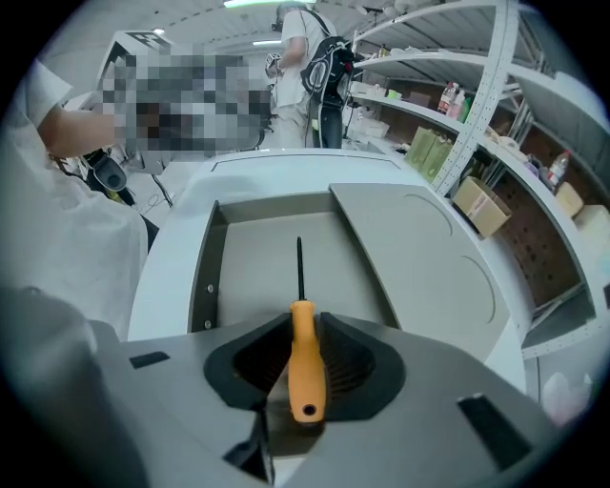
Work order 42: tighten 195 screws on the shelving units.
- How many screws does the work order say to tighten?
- The work order says to tighten 195 screws.
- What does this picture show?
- A wide-angle view from a gripper shows an orange-handled screwdriver over a pale table, with people on the left and in the background and shelves on the right.
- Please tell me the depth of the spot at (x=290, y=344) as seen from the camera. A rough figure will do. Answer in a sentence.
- I'd estimate 10 cm.
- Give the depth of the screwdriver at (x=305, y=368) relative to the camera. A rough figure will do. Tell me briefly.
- Close to 9 cm.
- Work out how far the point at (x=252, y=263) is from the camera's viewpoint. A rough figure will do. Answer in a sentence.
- The point at (x=252, y=263) sits about 15 cm away.
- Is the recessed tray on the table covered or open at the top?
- The recessed part of the tray is open at the top.
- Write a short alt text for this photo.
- A gripper holds a screwdriver above a grey tray in a room with white shelving.
